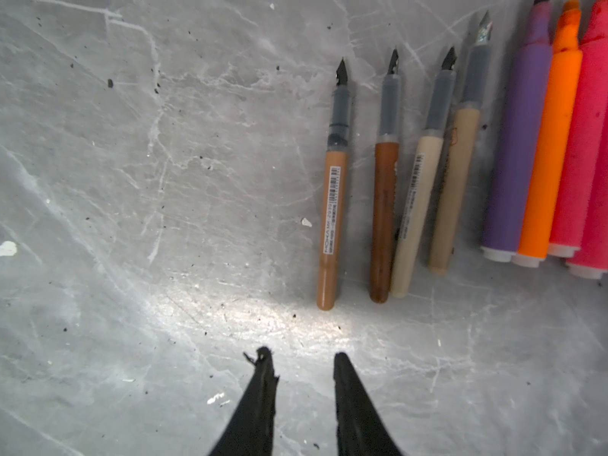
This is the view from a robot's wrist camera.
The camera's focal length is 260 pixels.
the spot at x=47, y=422 or the spot at x=35, y=44 in front ... The spot at x=35, y=44.
3D distance between the spot at x=446, y=285 and the spot at x=257, y=254 ... 10.8cm.
the spot at x=446, y=285 depth ... 14.6cm.
the spot at x=132, y=314 observed depth ... 15.1cm.
true distance the spot at x=105, y=117 to the spot at x=35, y=44 ... 5.1cm.
estimated depth of the spot at x=257, y=254 ... 14.6cm.
Euclidean the spot at x=132, y=314–the spot at x=143, y=43 ... 14.2cm.
depth to the spot at x=105, y=117 ... 13.9cm.
